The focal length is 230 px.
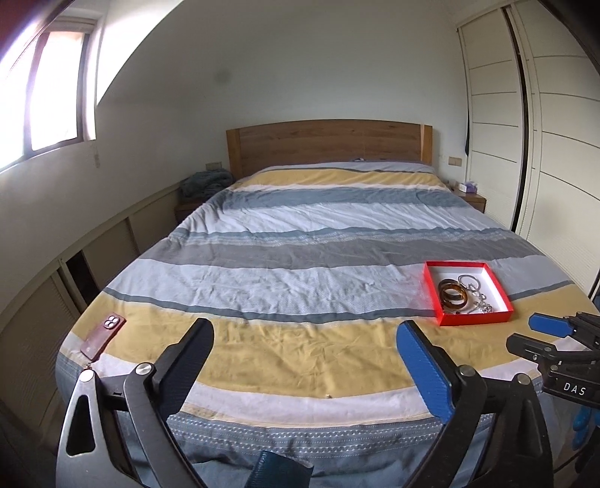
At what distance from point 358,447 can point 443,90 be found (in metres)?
2.551

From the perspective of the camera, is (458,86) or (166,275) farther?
(458,86)

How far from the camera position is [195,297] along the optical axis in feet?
1.733

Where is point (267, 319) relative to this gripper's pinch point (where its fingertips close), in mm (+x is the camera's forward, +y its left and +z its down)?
(344, 79, 101)

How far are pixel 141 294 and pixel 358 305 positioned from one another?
22.65 inches

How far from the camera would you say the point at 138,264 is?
651mm

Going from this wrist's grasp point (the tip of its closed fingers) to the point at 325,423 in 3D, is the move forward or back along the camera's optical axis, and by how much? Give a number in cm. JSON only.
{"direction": "forward", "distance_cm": 14.0}

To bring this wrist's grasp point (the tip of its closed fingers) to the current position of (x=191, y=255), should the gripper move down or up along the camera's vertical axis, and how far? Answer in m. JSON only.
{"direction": "up", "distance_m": 0.036}

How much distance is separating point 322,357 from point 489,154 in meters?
2.223

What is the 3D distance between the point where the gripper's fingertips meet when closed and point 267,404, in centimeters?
26.6

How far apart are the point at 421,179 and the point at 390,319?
142.8 centimetres

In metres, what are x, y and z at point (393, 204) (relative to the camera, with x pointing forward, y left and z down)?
(1.110, -0.455, -0.263)

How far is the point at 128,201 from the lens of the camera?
1200 mm

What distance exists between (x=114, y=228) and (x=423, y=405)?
1.672 m

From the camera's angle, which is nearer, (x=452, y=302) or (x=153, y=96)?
(x=452, y=302)

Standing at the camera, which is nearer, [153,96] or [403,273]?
[403,273]

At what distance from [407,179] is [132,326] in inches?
68.35

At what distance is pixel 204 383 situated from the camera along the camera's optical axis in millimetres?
332

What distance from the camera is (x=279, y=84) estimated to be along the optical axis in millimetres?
1595

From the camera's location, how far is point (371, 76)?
4.989ft

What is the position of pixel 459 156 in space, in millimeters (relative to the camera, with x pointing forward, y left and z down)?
(1796, -1552, -996)

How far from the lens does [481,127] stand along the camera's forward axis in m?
1.436

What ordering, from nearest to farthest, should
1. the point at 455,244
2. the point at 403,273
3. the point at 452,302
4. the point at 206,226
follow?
the point at 452,302 < the point at 403,273 < the point at 455,244 < the point at 206,226

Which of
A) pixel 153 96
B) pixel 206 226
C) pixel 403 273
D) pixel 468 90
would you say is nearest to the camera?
pixel 403 273

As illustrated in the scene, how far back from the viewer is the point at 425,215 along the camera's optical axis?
0.964 meters

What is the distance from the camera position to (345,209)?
1.052 metres

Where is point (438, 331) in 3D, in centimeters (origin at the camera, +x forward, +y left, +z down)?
(40.3, -27.5, 15.6)
